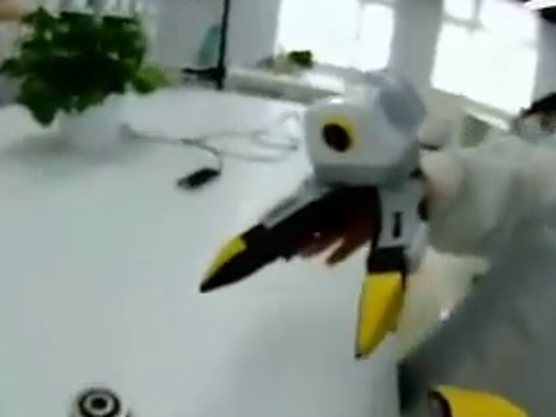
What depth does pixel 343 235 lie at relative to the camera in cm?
31.8

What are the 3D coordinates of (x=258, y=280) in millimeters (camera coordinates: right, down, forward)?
(-22, 83, 463)

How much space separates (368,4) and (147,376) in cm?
513.4

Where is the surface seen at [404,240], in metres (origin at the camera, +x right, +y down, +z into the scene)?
(0.084, 0.021, 0.257)

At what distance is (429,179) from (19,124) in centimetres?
103.0

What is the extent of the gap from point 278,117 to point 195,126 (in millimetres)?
452

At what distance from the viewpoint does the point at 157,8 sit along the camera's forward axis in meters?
4.163

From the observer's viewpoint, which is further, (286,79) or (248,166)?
(286,79)

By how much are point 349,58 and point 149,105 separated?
153.99 inches

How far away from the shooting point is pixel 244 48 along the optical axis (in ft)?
15.606

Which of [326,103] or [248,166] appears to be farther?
[248,166]

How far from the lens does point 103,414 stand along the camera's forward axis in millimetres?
230

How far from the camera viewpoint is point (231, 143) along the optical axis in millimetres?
1014

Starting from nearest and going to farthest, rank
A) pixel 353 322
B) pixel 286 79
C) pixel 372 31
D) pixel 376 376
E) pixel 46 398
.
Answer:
pixel 46 398
pixel 376 376
pixel 353 322
pixel 286 79
pixel 372 31

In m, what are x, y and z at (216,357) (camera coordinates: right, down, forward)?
(-0.052, 0.131, 0.338)

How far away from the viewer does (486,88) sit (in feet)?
14.875

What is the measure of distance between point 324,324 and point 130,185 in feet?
1.372

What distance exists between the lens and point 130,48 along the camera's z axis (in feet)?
2.399

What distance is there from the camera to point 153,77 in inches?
29.75

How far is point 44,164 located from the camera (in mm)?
680

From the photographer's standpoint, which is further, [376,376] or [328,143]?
[376,376]

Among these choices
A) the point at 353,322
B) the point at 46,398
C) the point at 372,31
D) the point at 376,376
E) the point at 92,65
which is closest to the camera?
the point at 46,398

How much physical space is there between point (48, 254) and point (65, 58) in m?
0.436
